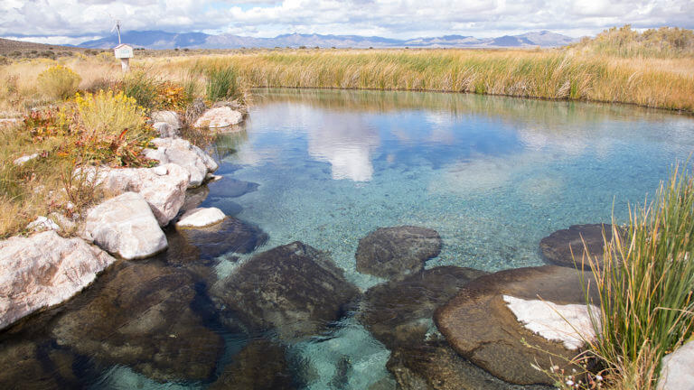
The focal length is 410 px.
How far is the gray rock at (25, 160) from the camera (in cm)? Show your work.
Endpoints: (14, 164), (38, 153)
Real size ≈ 31.6 cm
Size in the image = sqrt((38 - 14)^2 + (164 - 153)^2) = 26 px
Distance from the camera = focal length * real size / size in the image = 410 * 31.6 / 26 = 498.3 cm
